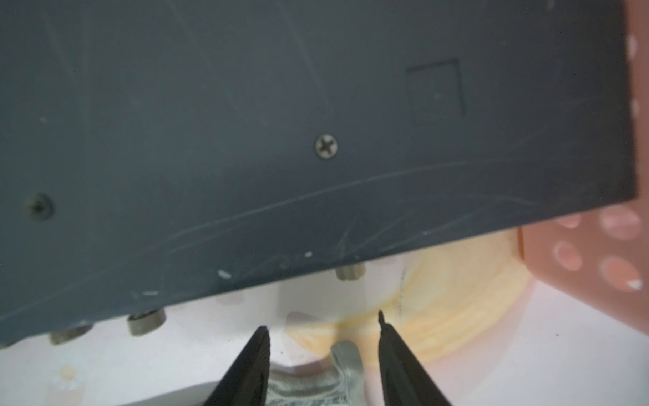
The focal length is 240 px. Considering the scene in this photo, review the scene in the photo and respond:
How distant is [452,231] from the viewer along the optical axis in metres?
0.06

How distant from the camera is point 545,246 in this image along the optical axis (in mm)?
100

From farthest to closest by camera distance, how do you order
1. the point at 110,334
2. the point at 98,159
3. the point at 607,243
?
the point at 110,334, the point at 607,243, the point at 98,159

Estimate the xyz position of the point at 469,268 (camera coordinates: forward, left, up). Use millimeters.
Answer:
(115, -69, -29)

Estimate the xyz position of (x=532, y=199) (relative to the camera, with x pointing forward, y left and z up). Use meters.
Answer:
(0.063, -0.054, 0.001)

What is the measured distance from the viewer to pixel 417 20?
60 mm

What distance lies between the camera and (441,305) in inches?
4.52

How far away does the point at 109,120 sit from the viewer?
0.186 feet

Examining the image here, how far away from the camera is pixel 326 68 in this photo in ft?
0.20

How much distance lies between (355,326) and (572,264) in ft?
0.29

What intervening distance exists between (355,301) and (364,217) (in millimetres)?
65

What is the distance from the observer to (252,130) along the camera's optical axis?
5.9 centimetres

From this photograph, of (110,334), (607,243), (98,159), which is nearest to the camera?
(98,159)

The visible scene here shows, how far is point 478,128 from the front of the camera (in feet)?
0.20

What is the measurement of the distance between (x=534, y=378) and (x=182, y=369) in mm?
171

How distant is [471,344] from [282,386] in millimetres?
93

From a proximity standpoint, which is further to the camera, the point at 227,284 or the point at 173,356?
the point at 173,356

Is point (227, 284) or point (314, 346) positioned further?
point (314, 346)

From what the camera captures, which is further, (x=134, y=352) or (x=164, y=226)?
(x=134, y=352)

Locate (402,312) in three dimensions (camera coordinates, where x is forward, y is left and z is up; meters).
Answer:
(0.114, -0.037, -0.049)

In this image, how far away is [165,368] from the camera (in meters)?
0.11

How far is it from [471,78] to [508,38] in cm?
1.3

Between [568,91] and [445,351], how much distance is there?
0.356 feet
